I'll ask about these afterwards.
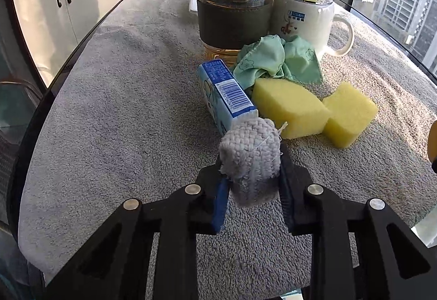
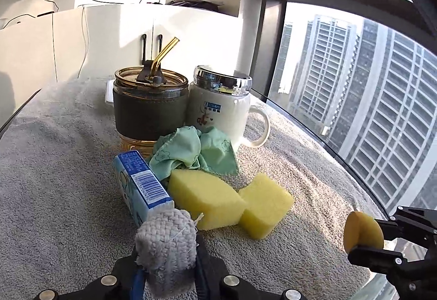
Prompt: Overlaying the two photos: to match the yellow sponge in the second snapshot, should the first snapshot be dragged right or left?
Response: left

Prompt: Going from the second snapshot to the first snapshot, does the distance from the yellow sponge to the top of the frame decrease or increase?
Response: decrease

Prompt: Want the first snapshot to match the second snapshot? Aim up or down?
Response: up

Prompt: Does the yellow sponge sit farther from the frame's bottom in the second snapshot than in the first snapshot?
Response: no

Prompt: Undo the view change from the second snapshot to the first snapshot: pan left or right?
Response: right

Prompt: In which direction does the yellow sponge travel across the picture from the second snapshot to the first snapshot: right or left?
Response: right

